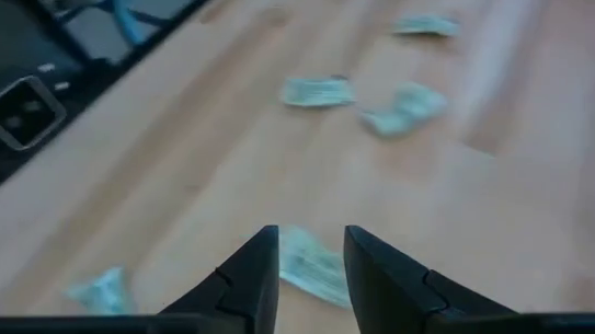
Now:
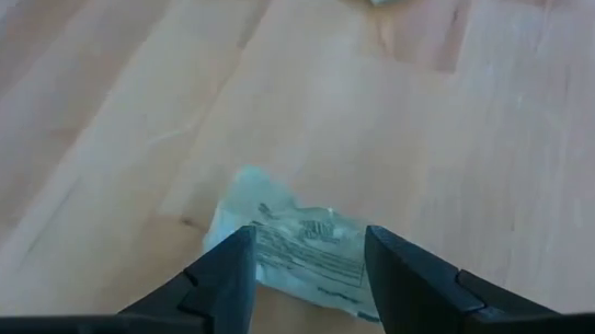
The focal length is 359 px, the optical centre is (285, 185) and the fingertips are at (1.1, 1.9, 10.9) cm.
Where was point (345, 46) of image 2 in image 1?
[360, 159]
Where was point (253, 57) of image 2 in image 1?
[305, 156]
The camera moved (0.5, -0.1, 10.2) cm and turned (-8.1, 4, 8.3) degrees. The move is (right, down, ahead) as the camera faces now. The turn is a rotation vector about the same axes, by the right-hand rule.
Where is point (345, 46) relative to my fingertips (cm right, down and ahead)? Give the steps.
Same point in image 1: (360, 159)
Lens distortion: small
Corrected for the turn = (360, 159) rotated by (8.1, -4, -8.3) degrees = (327, 99)
Shift in y = 99 - 46 = 53 px
Pixels from centre = 99 - 185 = -86 px
Depth = (focal length · move down - pixels from centre · move ahead) / shift = (359 · (-0.1) - (-86) · 10.2) / 53 = (-35.9 - (-877.2)) / 53 = 841.3 / 53 = 15.9 cm
Right of the camera = (x - centre x) · depth / focal length = (345 - 285) · 15.9 / 359 = 2.7 cm
Down from the camera = (y - centre y) · depth / focal length = (46 - 185) · 15.9 / 359 = -6.2 cm
From the fingertips = (right, down, depth) - fingertips = (2.7, -6.2, 15.9) - (1.1, 1.9, 10.9) = (1.6, -8.1, 5.0) cm
Would closing now pinch that exact spot? no
